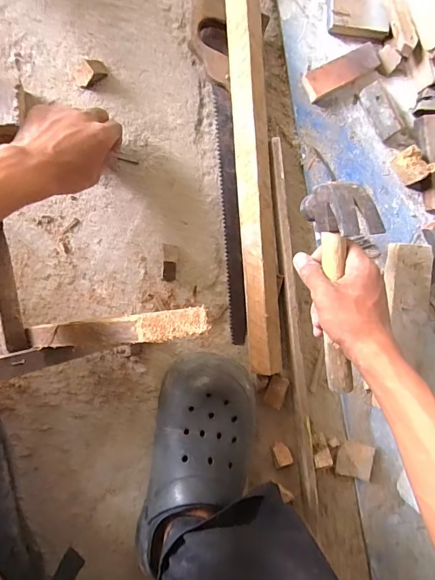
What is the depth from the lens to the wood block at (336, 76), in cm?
50.7
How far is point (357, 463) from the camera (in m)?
0.519
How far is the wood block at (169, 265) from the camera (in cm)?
48.3
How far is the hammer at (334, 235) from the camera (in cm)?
40.0
